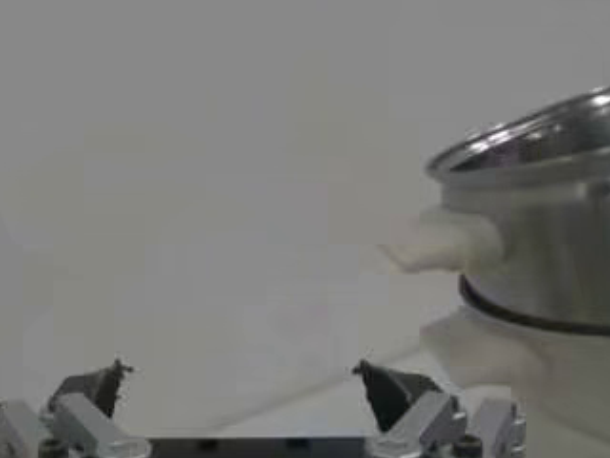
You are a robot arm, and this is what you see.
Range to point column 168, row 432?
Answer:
about 26.1 inches
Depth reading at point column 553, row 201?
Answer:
about 10.5 inches
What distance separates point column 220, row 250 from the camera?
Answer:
about 25.5 inches
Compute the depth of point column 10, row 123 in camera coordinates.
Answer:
about 23.1 inches
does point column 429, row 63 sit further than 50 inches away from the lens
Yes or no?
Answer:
no
